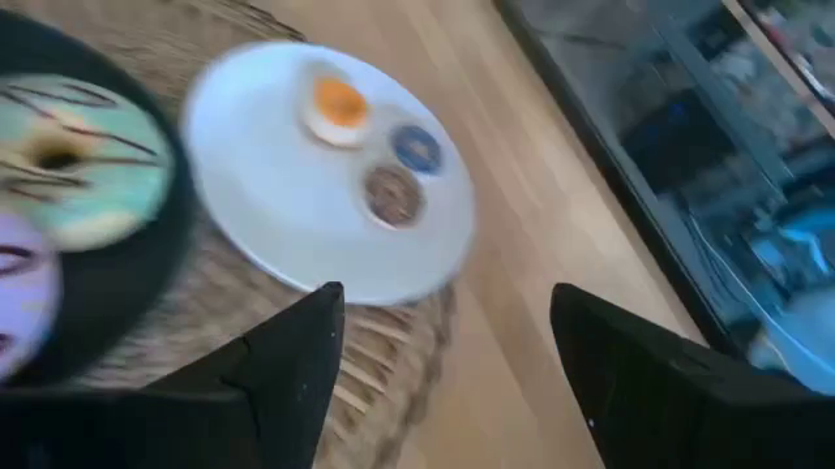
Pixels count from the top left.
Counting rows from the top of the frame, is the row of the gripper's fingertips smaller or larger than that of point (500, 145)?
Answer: Larger
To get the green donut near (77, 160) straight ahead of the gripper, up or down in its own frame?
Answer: Up
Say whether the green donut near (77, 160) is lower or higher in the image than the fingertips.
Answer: Higher
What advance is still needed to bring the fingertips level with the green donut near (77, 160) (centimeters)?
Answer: Approx. 8.3 cm
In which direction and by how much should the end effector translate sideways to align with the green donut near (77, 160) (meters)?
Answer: 0.157 m to the left
